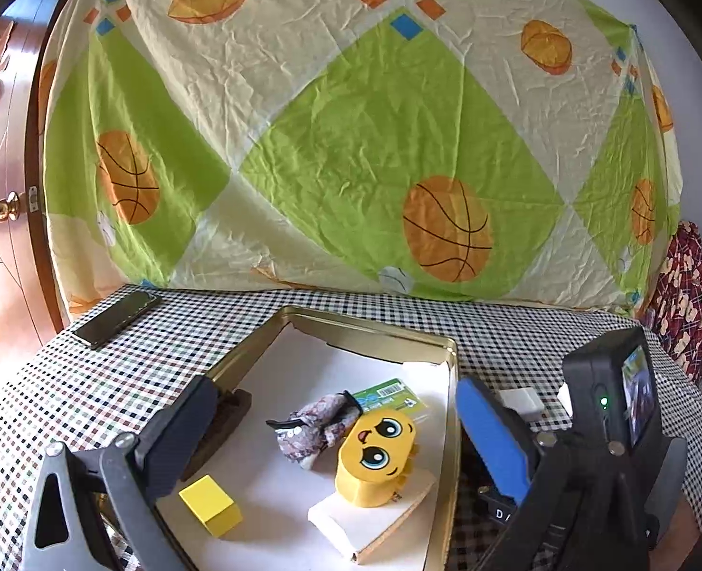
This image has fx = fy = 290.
quick check: the surface at 187,91 or the surface at 517,253 closer to cam? Answer: surface at 187,91
Depth-wise, which is further back, the surface at 467,514 or the surface at 235,198? Answer: surface at 235,198
What's the depth of the surface at 581,342 in this frame? Use m. Roughly is fine. Answer: 0.38
Can you tell how far the surface at 461,524 is from the camera? Use m. Roughly is fine. Answer: 0.14
